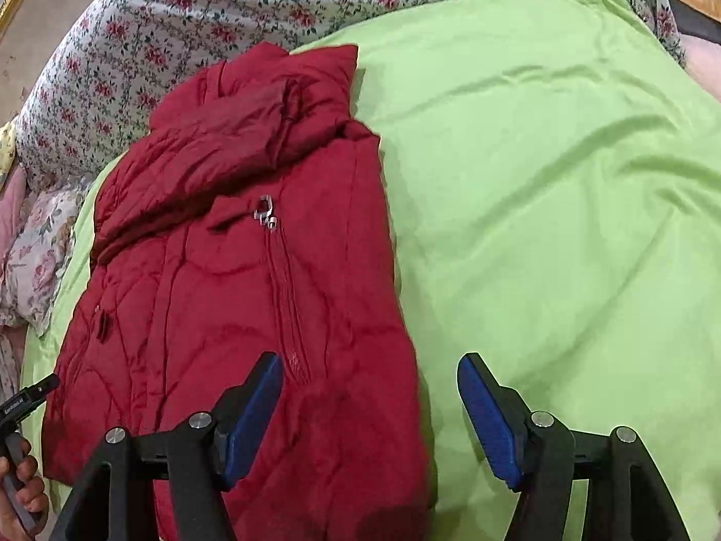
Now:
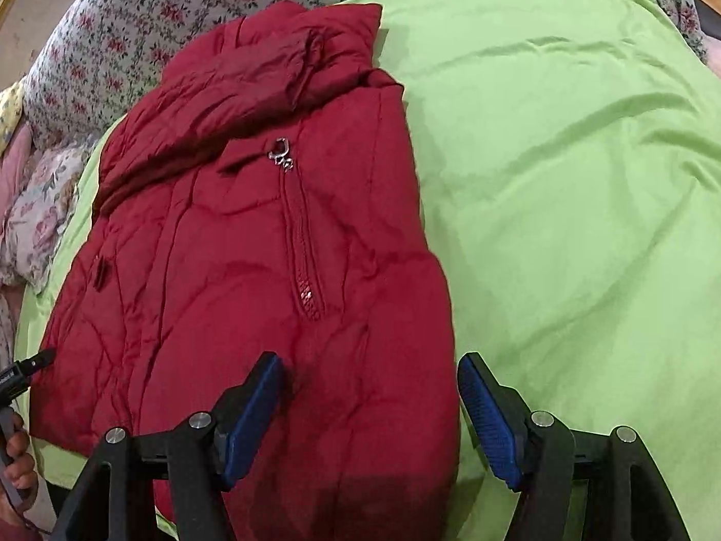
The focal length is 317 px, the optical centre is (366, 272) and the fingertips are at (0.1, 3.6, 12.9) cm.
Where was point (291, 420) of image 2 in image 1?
[288, 473]
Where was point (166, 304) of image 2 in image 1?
[168, 360]
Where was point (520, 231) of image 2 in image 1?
[491, 286]
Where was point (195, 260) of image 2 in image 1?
[192, 319]
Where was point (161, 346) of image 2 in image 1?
[167, 400]
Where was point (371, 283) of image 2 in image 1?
[349, 352]
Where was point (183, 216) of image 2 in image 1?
[177, 273]
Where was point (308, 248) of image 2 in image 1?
[293, 311]
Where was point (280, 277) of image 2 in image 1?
[270, 342]
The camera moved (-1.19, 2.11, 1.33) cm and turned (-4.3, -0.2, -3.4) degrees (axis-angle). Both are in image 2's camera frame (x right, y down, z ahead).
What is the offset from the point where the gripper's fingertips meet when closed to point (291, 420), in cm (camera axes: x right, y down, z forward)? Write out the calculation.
Match in image 1: (288, 473)
Lens distortion: too large to triangulate
Estimated depth ~ 12.2 cm
Right of the camera ~ -3.2 cm
Down from the camera ~ 6.3 cm
From the fingertips = (right, down, depth) - fingertips = (-3.2, 6.3, 12.2) - (0.1, 3.6, 12.9) = (-3.3, 2.7, -0.7) cm
Would closing now pinch that exact spot? no
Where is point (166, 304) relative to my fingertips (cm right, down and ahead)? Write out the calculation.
Match in image 1: (168, 360)
Lens distortion: too large to triangulate
Estimated depth ~ 20.1 cm
Right of the camera ~ -14.9 cm
Down from the camera ~ 2.4 cm
From the fingertips = (right, down, depth) - fingertips = (-14.9, 2.4, 20.1) - (0.1, 3.6, 12.9) = (-15.0, -1.2, 7.2) cm
Would closing now pinch that exact spot? no
